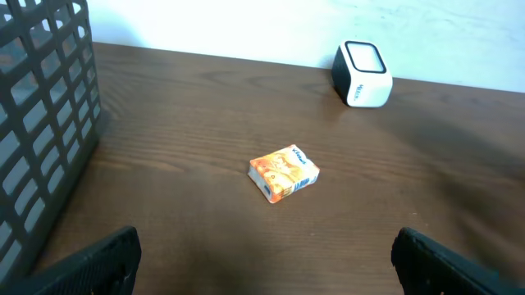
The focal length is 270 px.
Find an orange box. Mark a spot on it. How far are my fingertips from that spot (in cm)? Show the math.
Where the fingertips would meet: at (261, 242), depth ≈ 9.5 cm
Orange box: at (283, 173), depth ≈ 31.4 cm
Forward = object depth - fingertip depth = 31.4 - 9.5 = 21.9 cm
Right of the fingertips ≈ 2.4 cm
Down from the fingertips ≈ -0.4 cm
Distance = sqrt(forward^2 + right^2 + down^2) = sqrt(21.9^2 + 2.4^2 + (-0.4)^2) = 22.0 cm
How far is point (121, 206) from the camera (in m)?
0.276
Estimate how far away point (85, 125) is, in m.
0.291
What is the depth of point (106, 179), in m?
0.298
